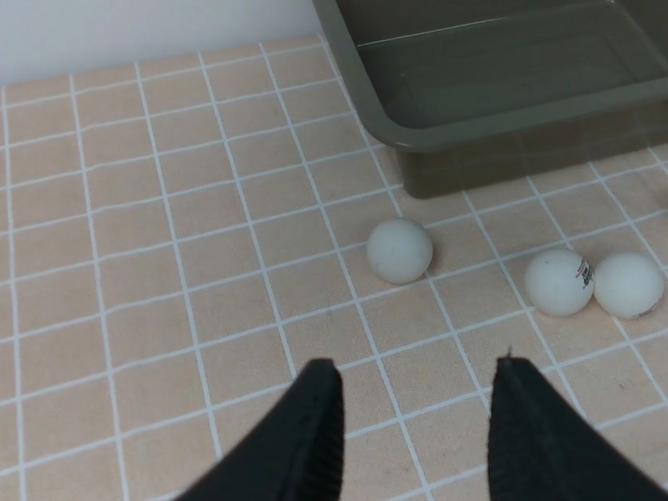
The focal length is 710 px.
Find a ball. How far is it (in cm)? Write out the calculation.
Location: (557, 275)
Edges: (525, 282), (593, 282)
Apparent size = 593 - 525 = 68 px
Actual size ~ 3.9 cm
Depth = focal length * actual size / apparent size = 710 * 3.9 / 68 = 40.7 cm
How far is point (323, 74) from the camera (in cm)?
55.4
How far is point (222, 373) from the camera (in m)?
0.40
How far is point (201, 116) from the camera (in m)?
0.52
